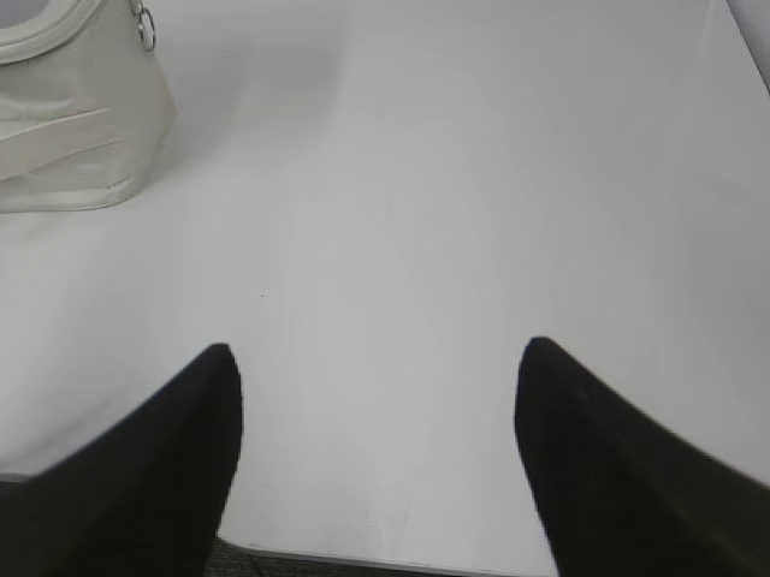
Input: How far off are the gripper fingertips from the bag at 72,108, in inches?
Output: 14.1 inches
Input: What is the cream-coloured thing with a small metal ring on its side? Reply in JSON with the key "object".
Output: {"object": "bag"}
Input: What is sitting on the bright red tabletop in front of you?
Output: The tabletop isn't red; it's white or pale grey, and a cream-coloured item with a metal ring sits at its far left.
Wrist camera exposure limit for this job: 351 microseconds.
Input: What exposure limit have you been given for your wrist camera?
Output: The wrist camera's exposure limit is 351 microseconds.
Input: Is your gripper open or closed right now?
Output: It's open
